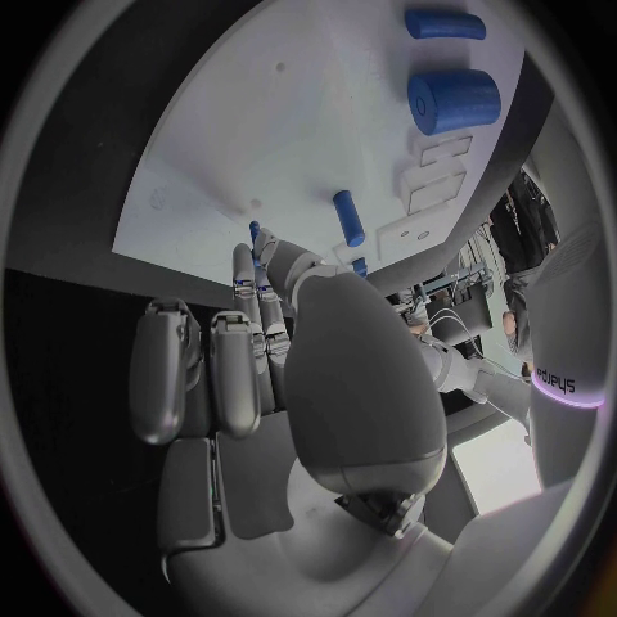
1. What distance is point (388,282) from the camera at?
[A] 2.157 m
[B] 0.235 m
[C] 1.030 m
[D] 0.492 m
D
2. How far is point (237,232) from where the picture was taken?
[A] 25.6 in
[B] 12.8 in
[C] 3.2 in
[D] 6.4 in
D
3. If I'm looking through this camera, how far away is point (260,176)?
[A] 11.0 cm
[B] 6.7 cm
A
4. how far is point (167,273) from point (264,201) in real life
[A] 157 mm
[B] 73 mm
A
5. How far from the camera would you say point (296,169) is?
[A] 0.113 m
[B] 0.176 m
A
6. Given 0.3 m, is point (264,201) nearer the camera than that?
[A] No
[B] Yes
B
